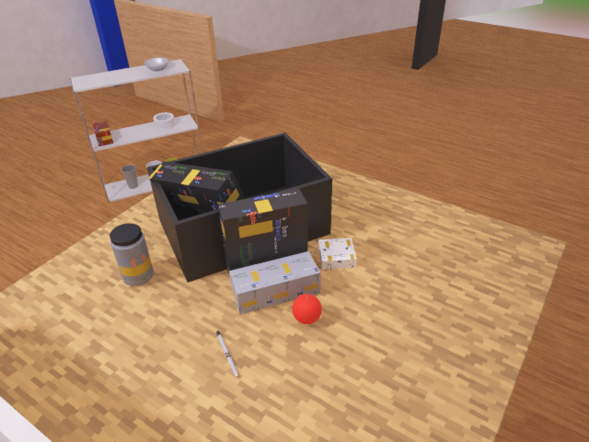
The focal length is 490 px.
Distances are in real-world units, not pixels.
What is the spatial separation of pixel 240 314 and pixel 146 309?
208mm

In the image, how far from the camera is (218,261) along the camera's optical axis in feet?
3.740

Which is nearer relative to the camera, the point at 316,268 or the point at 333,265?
the point at 316,268

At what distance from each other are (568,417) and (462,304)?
0.832 metres

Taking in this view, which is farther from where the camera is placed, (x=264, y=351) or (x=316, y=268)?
(x=316, y=268)

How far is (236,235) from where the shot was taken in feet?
3.375

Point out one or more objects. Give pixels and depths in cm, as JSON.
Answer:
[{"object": "box", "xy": [337, 253], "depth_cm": 116.0}, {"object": "jar", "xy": [132, 254], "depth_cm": 106.5}]

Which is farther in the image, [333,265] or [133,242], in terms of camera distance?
[333,265]

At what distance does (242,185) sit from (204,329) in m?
0.470

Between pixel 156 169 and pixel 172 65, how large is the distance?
138.2 cm

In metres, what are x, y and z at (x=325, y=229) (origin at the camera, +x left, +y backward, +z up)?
(-0.078, -1.243, -0.022)

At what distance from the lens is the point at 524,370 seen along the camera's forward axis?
1.696 meters

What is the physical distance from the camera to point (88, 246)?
1.243m

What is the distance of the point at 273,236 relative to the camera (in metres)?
1.060

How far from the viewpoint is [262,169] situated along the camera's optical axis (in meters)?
1.364

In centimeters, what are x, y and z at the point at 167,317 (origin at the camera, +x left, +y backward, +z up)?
(27.2, -105.3, -20.7)

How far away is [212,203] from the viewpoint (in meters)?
1.112

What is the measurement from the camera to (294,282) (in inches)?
41.31
